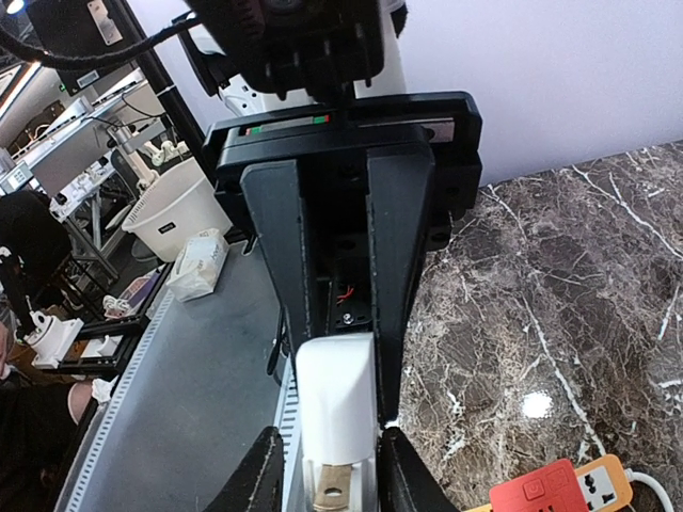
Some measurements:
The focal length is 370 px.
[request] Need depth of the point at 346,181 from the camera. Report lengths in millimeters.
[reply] Looks like 121 millimeters.
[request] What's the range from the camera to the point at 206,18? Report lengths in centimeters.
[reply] Estimated at 6.1 centimeters.
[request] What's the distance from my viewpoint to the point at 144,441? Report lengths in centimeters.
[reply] It's 45.4 centimeters away.
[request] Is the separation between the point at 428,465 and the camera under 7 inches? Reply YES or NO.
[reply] NO
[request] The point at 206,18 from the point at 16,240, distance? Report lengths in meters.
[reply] About 2.641 meters, straight-line.
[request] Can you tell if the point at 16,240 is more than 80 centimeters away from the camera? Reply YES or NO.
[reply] YES
